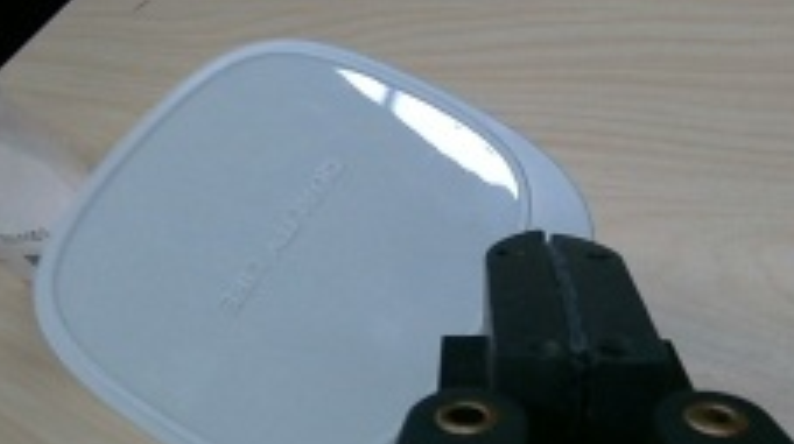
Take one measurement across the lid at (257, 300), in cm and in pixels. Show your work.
Real size ≈ 8.7 cm
Endpoints: (148, 428), (437, 92)
Apparent size = √((437 - 148)² + (428 - 92)²) = 443 px
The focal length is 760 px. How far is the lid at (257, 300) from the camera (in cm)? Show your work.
Distance = focal length × real size / apparent size = 760 × 8.7 / 443 = 14.9 cm
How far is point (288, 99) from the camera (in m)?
0.168
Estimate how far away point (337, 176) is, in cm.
16.0
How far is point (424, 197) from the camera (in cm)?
15.2
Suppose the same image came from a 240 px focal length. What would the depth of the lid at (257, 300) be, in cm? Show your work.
Distance = focal length × real size / apparent size = 240 × 8.7 / 443 = 4.7 cm
